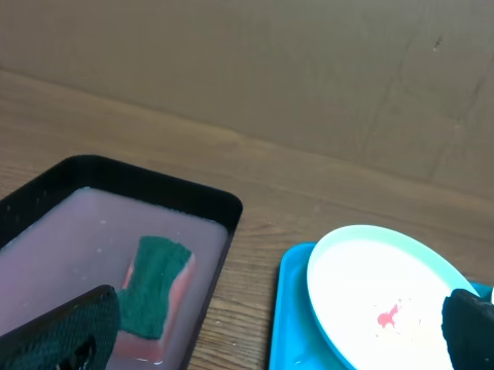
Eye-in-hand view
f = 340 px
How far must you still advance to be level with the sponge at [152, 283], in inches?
Still 4.8 inches.

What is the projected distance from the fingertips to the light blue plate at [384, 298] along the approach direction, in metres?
0.175 metres more.

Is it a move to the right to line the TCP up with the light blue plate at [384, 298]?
Yes

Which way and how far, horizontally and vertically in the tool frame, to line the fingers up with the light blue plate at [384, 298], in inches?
You'd move 4.0 inches right and 6.7 inches down.

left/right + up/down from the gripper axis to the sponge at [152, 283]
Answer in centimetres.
The gripper should go 9.7 centimetres left and 10.4 centimetres down.

